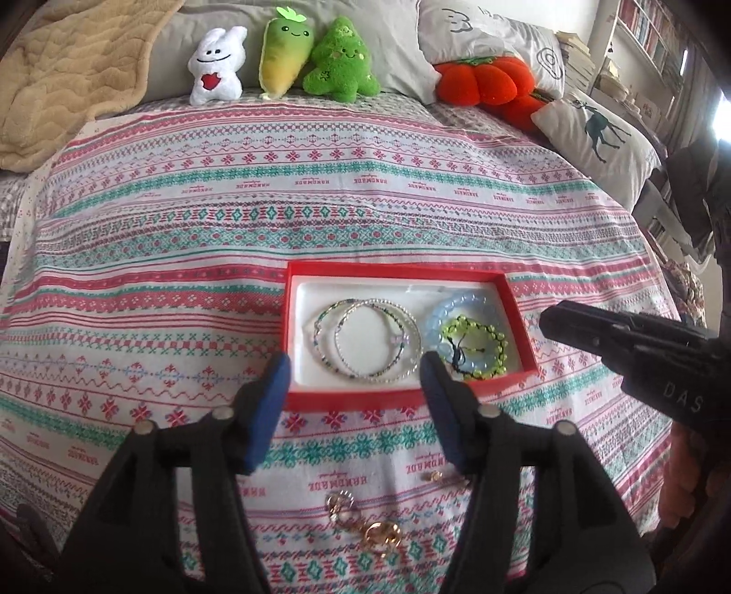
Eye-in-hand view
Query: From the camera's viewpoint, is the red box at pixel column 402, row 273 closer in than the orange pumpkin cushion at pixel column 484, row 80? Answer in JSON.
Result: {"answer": true}
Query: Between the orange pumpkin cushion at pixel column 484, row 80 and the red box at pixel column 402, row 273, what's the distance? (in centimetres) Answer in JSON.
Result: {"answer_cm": 72.1}
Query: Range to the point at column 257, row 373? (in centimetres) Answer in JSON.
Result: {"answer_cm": 18.8}
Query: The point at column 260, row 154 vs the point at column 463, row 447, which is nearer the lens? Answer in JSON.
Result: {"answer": "point at column 463, row 447"}
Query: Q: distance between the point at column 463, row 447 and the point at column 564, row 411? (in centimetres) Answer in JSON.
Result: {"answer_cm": 23.8}
